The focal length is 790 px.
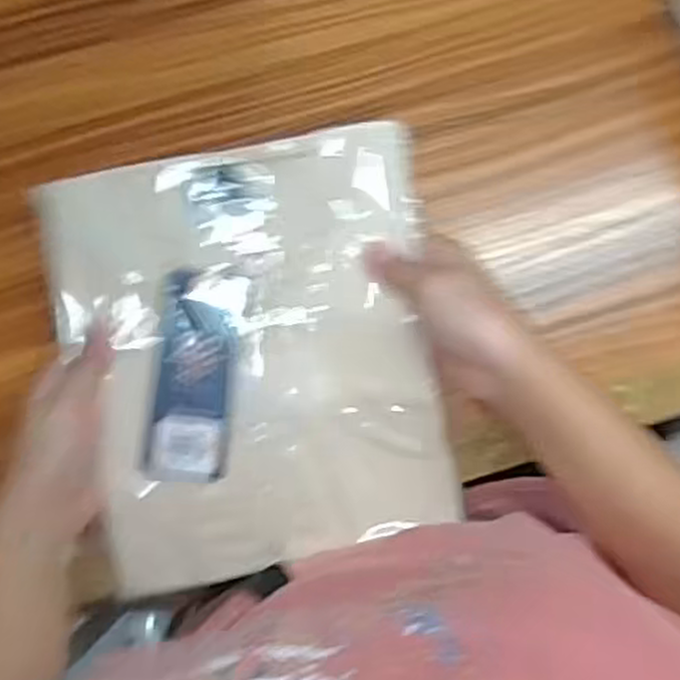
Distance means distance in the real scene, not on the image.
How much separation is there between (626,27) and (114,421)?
416mm

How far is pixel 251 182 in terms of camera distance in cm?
47.7

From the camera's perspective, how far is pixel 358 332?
1.553 ft

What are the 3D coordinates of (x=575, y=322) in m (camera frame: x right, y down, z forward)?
(0.153, -0.011, 0.500)

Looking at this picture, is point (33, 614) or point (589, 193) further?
point (589, 193)

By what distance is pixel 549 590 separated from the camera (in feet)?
0.865

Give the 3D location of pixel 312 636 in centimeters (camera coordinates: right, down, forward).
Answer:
(-0.9, 10.1, 27.2)

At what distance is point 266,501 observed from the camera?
0.480 metres

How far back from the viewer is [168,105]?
54.3 cm

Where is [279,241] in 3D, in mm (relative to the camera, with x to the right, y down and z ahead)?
(-36, -59, 478)

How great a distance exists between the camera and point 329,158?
0.470 meters

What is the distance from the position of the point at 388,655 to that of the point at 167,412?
0.855 feet

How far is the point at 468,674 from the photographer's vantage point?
232 mm

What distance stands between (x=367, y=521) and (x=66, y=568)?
0.169m

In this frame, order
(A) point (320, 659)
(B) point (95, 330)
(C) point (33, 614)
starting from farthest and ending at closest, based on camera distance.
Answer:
(B) point (95, 330)
(C) point (33, 614)
(A) point (320, 659)

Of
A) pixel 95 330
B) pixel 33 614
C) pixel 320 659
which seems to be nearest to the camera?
pixel 320 659

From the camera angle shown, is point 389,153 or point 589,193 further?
point 589,193

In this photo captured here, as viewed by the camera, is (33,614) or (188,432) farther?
(188,432)

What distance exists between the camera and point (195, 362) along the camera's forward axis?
1.551 ft

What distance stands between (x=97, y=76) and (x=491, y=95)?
0.268 meters

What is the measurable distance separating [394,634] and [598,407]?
185 mm

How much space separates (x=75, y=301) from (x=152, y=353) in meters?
0.052

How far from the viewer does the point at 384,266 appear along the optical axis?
0.463 metres
